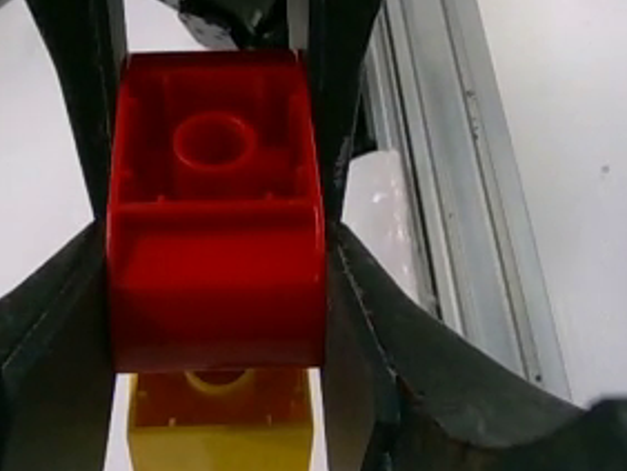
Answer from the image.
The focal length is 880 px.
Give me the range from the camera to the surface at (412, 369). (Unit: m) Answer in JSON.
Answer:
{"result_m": 0.086}
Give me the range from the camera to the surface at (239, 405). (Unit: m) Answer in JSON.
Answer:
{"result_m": 0.152}
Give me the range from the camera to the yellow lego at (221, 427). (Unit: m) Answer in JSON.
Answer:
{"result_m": 0.152}
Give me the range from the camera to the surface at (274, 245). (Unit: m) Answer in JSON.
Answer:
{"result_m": 0.130}
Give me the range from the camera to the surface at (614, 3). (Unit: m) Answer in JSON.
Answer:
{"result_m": 0.479}
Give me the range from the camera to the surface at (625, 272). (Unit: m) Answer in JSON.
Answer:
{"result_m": 0.432}
